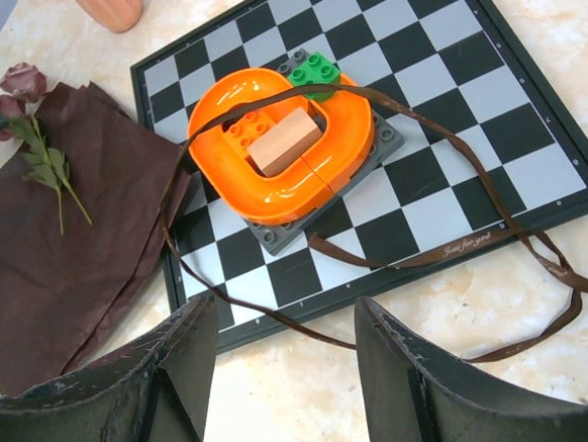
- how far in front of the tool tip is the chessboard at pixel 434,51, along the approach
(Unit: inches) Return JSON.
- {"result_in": 9.7}
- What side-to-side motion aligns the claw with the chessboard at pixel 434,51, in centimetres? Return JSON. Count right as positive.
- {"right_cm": 11.2}
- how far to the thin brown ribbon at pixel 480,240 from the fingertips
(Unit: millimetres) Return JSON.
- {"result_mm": 168}
